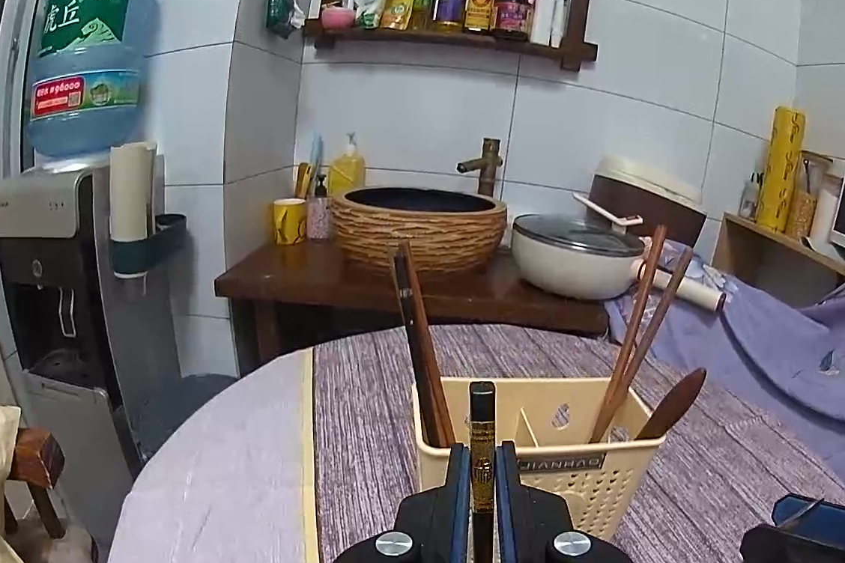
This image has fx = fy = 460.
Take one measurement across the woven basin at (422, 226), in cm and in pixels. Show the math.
Real size ~ 35.8 cm
Edges: (331, 230), (504, 233)
Apparent size = sqrt((504 - 331)**2 + (233 - 230)**2) = 173 px
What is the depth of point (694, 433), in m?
0.52
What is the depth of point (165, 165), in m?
0.75
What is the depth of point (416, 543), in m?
0.08
